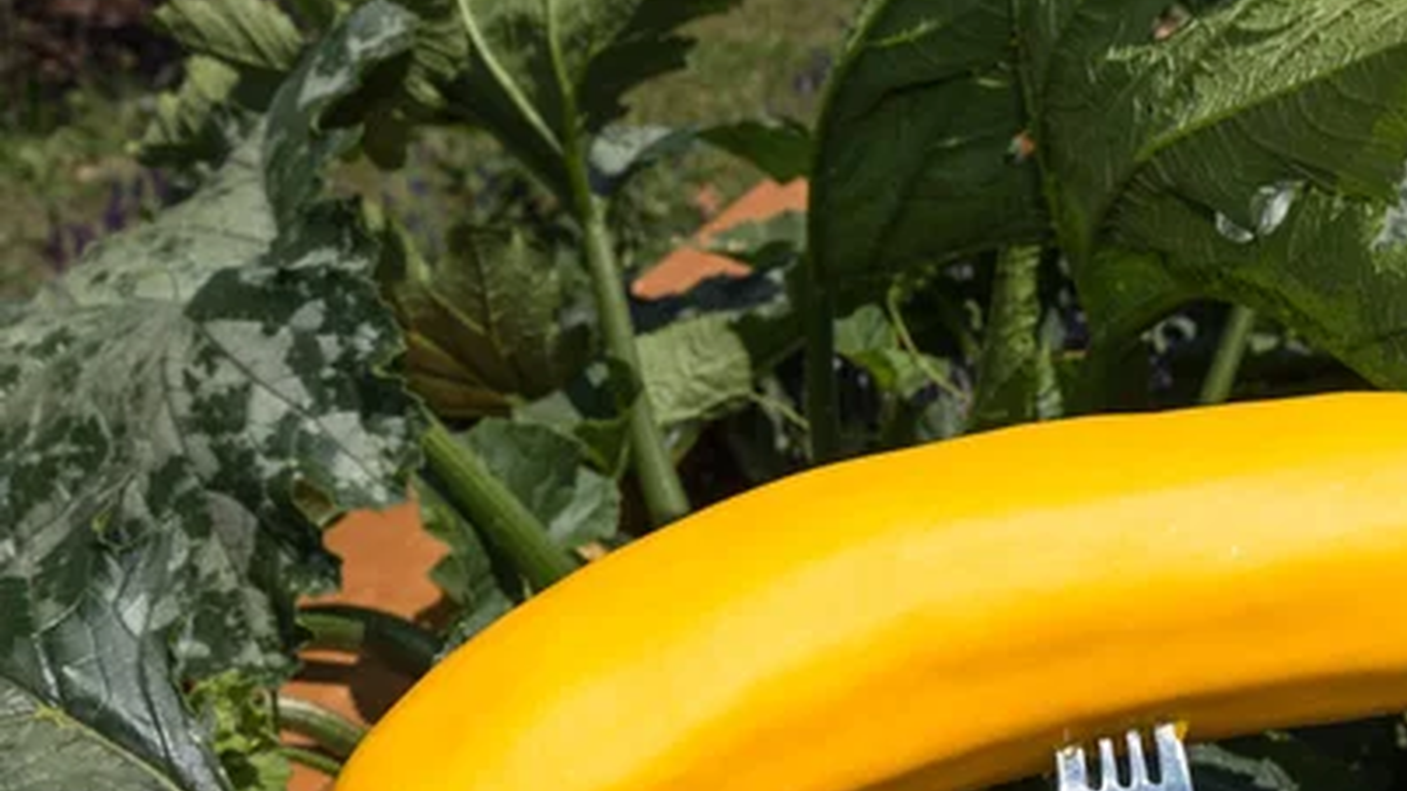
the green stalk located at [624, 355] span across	10 millimetres
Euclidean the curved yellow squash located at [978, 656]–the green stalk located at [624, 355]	395 millimetres
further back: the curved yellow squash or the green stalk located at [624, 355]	the green stalk
